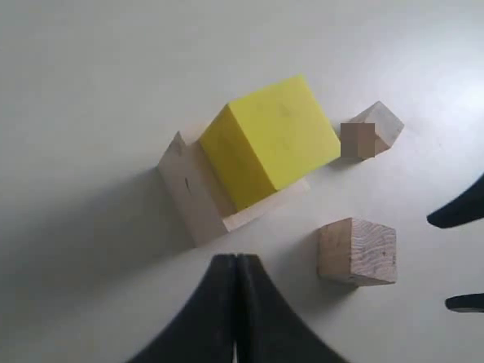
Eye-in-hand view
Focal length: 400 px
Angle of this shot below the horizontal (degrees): 61
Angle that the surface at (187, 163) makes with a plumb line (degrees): 1
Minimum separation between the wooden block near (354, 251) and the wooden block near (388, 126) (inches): 3.4
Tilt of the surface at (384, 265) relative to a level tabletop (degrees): 0
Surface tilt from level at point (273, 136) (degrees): 0
